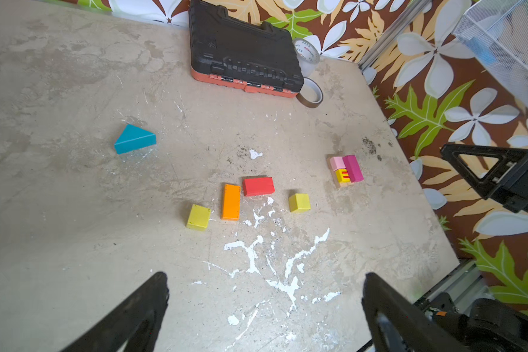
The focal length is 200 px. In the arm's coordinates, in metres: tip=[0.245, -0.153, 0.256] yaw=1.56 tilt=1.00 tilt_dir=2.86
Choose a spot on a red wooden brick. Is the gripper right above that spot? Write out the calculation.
Red wooden brick: at (258, 185)
Going straight down, the gripper lands at: (198, 286)
Error right in the picture ≈ 0.085 m
Error up in the picture ≈ 0.158 m
Picture right, in the arm's axes = (cos(yaw), sin(yaw)) = (cos(1.56), sin(1.56)) = (0.011, 1.000)
Picture up, in the arm's axes = (-sin(yaw), cos(yaw)) = (-1.000, 0.011)
Move = error right × picture right + error up × picture up = 0.085 × (0.011, 1.000) + 0.158 × (-1.000, 0.011) = (-0.157, 0.087) m
Target = tip + move = (0.245, -0.153) + (-0.157, 0.087) = (0.088, -0.066) m
Length of the move = √((-0.157)² + 0.087²) = 0.179 m
Lined up (within 0.02 m)? 0.179 ≥ 0.02, so no
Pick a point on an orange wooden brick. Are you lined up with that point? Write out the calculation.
Orange wooden brick: at (231, 201)
Going straight down, the gripper lands at: (198, 286)
Error right in the picture ≈ 0.037 m
Error up in the picture ≈ 0.121 m
Picture right, in the arm's axes = (cos(yaw), sin(yaw)) = (cos(1.56), sin(1.56)) = (0.011, 1.000)
Picture up, in the arm's axes = (-sin(yaw), cos(yaw)) = (-1.000, 0.011)
Move = error right × picture right + error up × picture up = 0.037 × (0.011, 1.000) + 0.121 × (-1.000, 0.011) = (-0.121, 0.038) m
Target = tip + move = (0.245, -0.153) + (-0.121, 0.038) = (0.124, -0.115) m
Length of the move = √((-0.121)² + 0.038²) = 0.127 m
Lined up (within 0.02 m)? 0.127 ≥ 0.02, so no
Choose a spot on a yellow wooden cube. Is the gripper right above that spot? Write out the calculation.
Yellow wooden cube: at (199, 216)
Going straight down, the gripper lands at: (198, 286)
Error right in the picture ≈ -0.015 m
Error up in the picture ≈ 0.088 m
Picture right, in the arm's axes = (cos(yaw), sin(yaw)) = (cos(1.56), sin(1.56)) = (0.011, 1.000)
Picture up, in the arm's axes = (-sin(yaw), cos(yaw)) = (-1.000, 0.011)
Move = error right × picture right + error up × picture up = -0.015 × (0.011, 1.000) + 0.088 × (-1.000, 0.011) = (-0.088, -0.014) m
Target = tip + move = (0.245, -0.153) + (-0.088, -0.014) = (0.157, -0.167) m
Length of the move = √((-0.088)² + (-0.014)²) = 0.089 m
Lined up (within 0.02 m)? 0.089 ≥ 0.02, so no
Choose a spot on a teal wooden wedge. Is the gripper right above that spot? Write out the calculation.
Teal wooden wedge: at (135, 139)
Going straight down, the gripper lands at: (198, 286)
Error right in the picture ≈ -0.126 m
Error up in the picture ≈ 0.190 m
Picture right, in the arm's axes = (cos(yaw), sin(yaw)) = (cos(1.56), sin(1.56)) = (0.011, 1.000)
Picture up, in the arm's axes = (-sin(yaw), cos(yaw)) = (-1.000, 0.011)
Move = error right × picture right + error up × picture up = -0.126 × (0.011, 1.000) + 0.190 × (-1.000, 0.011) = (-0.191, -0.124) m
Target = tip + move = (0.245, -0.153) + (-0.191, -0.124) = (0.054, -0.277) m
Length of the move = √((-0.191)² + (-0.124)²) = 0.228 m
Lined up (within 0.02 m)? 0.228 ≥ 0.02, so no
